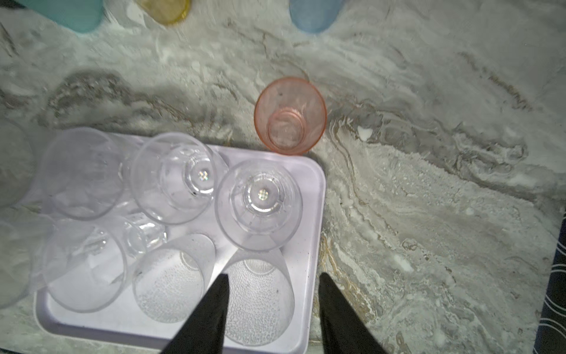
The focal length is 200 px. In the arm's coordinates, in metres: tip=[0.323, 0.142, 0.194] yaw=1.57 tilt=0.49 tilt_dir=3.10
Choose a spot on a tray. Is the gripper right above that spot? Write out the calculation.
Tray: at (121, 325)
Spot straight below the gripper: (273, 217)
Gap right in the picture ≈ -0.211 m
Gap up in the picture ≈ -0.143 m
Picture right, in the arm's axes = (cos(yaw), sin(yaw)) = (cos(1.57), sin(1.57)) = (0.001, 1.000)
Picture up, in the arm's axes = (-sin(yaw), cos(yaw)) = (-1.000, 0.001)
Move = gap right · picture right + gap up · picture up = -0.211 · (0.001, 1.000) + (-0.143) · (-1.000, 0.001) = (0.143, -0.211) m
Goal = tip + move = (0.323, 0.142) + (0.143, -0.211) = (0.466, -0.069) m
Distance to move = √(0.143² + (-0.211)²) = 0.255 m
Lined up (within 0.02 m)? 0.255 ≥ 0.02, so no
